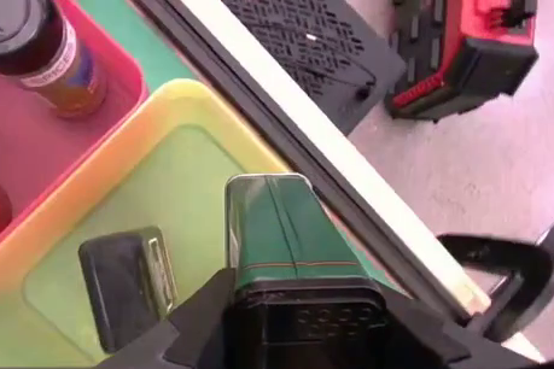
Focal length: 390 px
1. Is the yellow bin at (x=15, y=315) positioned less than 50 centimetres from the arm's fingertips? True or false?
True
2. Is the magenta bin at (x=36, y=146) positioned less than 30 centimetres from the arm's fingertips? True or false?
True
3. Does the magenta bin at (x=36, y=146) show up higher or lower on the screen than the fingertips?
Higher
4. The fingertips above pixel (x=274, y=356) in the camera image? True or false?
True
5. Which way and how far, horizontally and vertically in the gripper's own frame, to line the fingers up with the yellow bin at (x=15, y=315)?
Left: 16.4 centimetres / down: 8.8 centimetres
